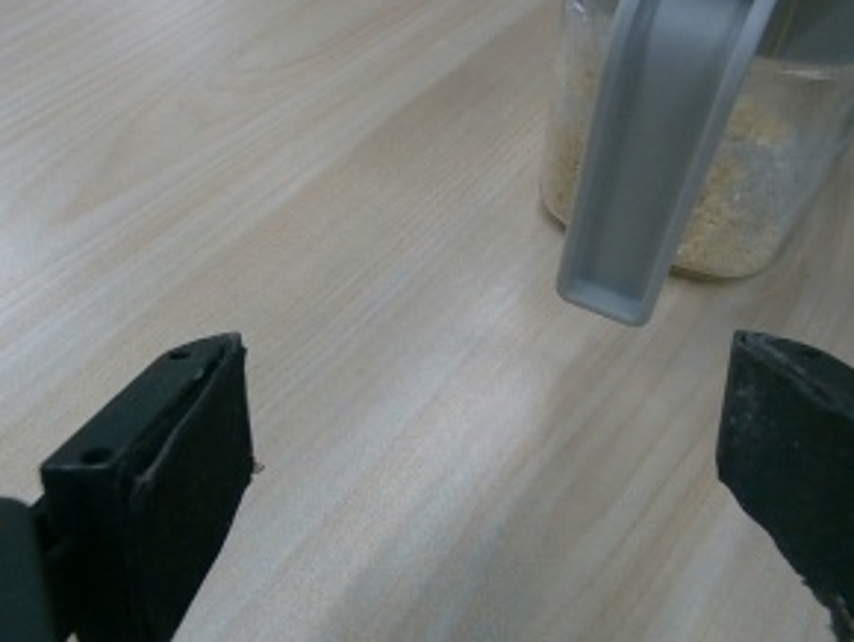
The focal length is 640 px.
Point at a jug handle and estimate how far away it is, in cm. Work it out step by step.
Location: (690, 19)
Edges: (597, 103), (714, 151)
Apparent span = √((714 − 597)² + (151 − 103)²) = 126 px
Actual span ≈ 2.2 cm
Distance = focal length × actual span / apparent span = 640 × 2.2 / 126 = 11.2 cm
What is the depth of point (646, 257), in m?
0.133
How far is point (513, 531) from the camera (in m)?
0.141
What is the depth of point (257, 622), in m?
0.131
